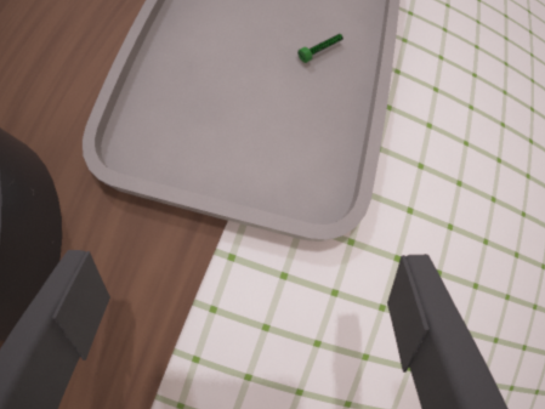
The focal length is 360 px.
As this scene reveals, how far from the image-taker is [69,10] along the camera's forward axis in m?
0.168

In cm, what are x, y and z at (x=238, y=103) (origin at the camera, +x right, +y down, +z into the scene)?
(-1.6, -4.6, 16.1)

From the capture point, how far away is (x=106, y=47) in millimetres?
165

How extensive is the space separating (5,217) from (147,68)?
0.317 feet

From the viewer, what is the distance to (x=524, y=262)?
0.164 meters

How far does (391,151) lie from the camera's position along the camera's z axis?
16.8 cm

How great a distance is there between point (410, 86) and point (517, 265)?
0.112 m

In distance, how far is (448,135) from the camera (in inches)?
6.80

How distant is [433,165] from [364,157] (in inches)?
1.68

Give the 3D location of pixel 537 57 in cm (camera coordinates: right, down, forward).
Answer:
(18.3, -10.3, 19.2)

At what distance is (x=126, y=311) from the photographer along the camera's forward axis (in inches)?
5.66

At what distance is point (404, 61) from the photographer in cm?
17.9

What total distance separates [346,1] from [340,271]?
0.472 ft

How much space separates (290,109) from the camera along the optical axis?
16.3 centimetres
